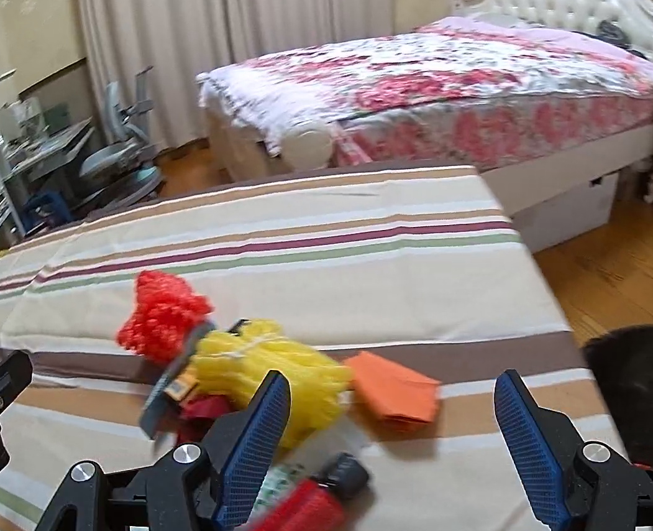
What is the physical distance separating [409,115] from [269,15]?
96.31 inches

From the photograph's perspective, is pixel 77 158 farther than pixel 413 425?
Yes

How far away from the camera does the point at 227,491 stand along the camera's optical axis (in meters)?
0.067

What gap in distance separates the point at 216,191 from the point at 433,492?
0.408m

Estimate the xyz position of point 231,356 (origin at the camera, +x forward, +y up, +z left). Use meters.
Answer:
(0.175, -0.042, 0.046)

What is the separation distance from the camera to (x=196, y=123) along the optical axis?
2.729m

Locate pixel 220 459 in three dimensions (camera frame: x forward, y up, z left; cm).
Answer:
(7.5, -4.2, 2.5)

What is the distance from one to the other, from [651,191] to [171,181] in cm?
279.8

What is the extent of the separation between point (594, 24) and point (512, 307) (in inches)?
89.81

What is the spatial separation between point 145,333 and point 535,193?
109.7cm

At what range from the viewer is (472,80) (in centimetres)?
78.1

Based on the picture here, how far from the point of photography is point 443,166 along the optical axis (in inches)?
15.97

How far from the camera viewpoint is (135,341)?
217 mm

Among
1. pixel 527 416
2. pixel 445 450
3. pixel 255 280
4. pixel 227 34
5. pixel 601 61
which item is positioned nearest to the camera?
pixel 527 416

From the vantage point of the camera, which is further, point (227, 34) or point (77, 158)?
point (227, 34)

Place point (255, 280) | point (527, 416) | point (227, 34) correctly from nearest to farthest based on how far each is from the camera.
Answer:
point (527, 416)
point (255, 280)
point (227, 34)

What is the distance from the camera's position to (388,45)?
156.2 centimetres

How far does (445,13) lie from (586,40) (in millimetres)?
1660

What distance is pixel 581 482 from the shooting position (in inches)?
2.24

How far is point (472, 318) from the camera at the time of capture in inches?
8.76

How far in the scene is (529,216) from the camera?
108.6 centimetres

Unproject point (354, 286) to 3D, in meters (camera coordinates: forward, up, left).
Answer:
(0.268, -0.015, -0.020)

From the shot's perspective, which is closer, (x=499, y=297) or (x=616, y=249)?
(x=499, y=297)
